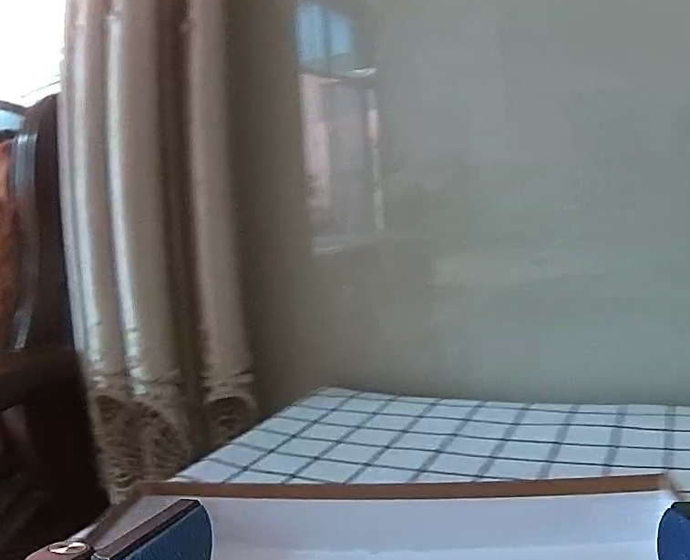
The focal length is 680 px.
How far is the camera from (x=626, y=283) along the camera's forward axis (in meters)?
0.626

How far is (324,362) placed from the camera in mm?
791

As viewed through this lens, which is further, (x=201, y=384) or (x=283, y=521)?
(x=201, y=384)

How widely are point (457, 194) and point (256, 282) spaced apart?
10.61 inches

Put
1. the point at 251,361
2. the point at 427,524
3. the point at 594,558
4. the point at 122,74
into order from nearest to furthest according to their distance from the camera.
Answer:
the point at 594,558
the point at 427,524
the point at 122,74
the point at 251,361

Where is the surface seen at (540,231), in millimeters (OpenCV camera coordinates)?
(194, -50, 662)

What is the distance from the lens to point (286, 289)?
31.65 inches

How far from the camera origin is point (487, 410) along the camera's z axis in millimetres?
645

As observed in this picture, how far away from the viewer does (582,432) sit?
1.842 feet

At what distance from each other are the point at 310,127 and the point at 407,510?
498mm

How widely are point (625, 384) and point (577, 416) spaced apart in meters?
0.073

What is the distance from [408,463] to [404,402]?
16.6 centimetres

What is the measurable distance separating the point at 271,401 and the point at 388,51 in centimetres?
43.6

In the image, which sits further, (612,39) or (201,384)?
(201,384)

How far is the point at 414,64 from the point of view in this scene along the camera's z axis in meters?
0.705

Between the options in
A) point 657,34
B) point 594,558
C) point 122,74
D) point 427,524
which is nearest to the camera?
point 594,558

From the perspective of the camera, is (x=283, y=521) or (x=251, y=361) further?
(x=251, y=361)

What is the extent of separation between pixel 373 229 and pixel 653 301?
1.005 ft

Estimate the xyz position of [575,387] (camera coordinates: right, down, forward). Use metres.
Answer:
(0.233, 0.108, 0.659)

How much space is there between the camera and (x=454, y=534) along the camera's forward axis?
0.380 m

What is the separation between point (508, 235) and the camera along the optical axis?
26.69 inches

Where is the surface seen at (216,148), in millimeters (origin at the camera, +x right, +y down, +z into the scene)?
(-144, -146, 742)

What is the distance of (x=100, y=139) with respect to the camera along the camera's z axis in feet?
2.355
